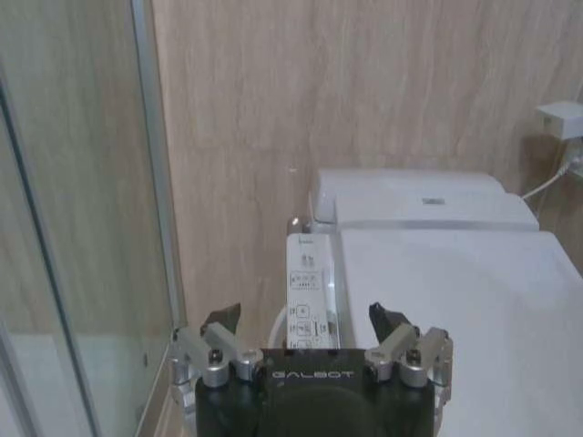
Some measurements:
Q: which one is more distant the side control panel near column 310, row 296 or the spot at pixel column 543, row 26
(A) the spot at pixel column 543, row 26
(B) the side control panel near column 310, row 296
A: A
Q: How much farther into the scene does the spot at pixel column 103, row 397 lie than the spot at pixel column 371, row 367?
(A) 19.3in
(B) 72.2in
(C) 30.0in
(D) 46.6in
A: A
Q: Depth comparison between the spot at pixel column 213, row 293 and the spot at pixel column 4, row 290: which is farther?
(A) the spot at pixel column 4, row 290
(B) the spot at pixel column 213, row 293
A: B
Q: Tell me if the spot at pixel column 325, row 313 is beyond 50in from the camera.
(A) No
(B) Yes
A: A
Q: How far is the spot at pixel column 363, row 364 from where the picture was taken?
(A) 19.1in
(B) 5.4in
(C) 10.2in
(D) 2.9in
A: B
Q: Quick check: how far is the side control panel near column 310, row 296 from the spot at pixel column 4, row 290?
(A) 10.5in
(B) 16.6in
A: B
